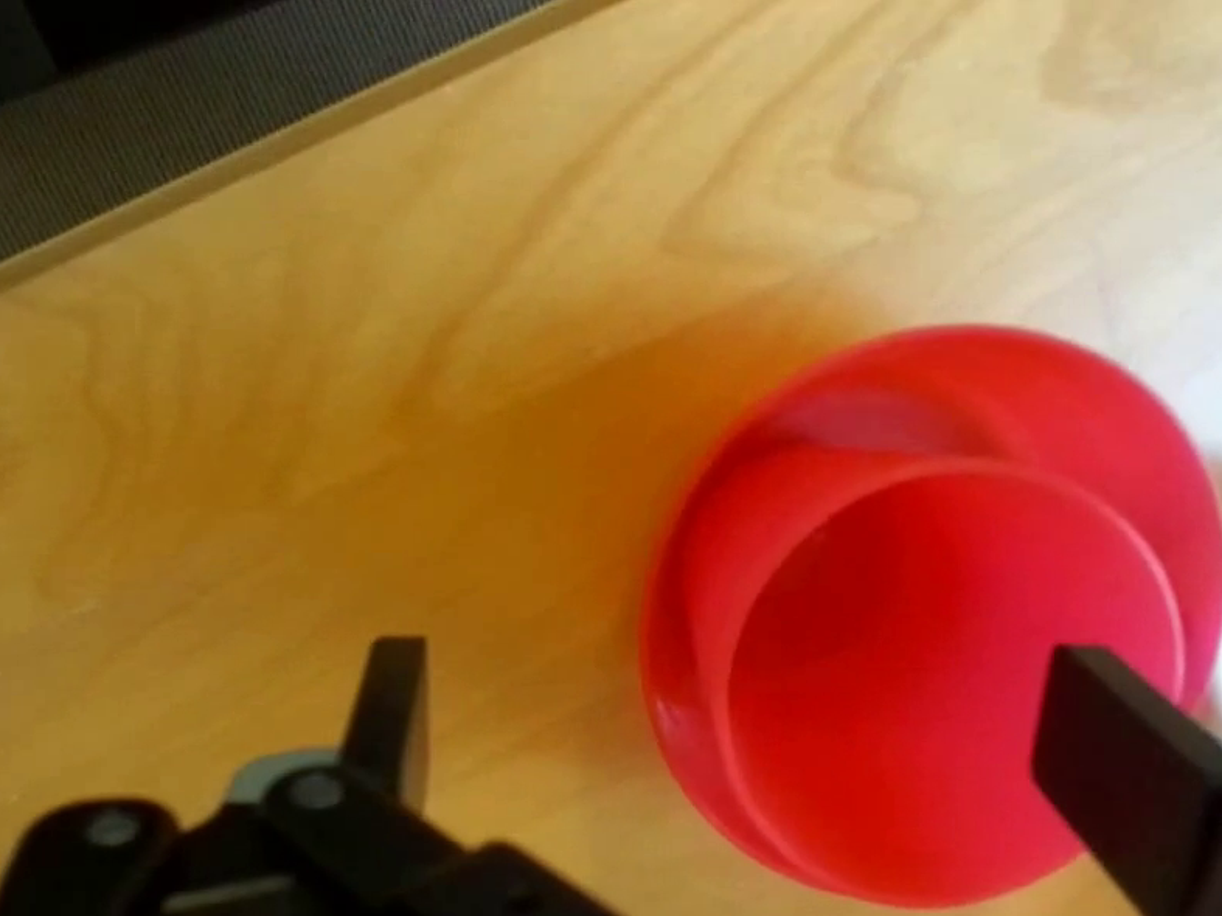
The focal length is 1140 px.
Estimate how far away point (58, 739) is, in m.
0.267
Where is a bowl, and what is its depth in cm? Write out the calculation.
Position in the image: (1135, 446)
Edges: (736, 843), (1127, 374)
Span in the image = √((1127 - 736)² + (843 - 374)²) = 611 px
Physical span ≈ 11.4 cm
Depth = focal length × physical span / span in the image = 1140 × 11.4 / 611 = 21.3 cm
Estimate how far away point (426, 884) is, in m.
0.093
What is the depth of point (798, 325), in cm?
25.4
